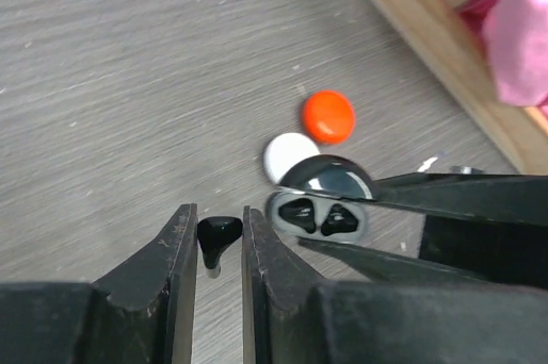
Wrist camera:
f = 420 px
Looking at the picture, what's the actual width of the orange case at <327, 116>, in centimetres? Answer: 5.1cm
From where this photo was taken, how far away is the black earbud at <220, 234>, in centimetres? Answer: 14.5cm
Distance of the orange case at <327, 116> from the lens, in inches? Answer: 14.4in
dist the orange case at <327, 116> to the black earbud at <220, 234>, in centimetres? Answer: 24.8cm
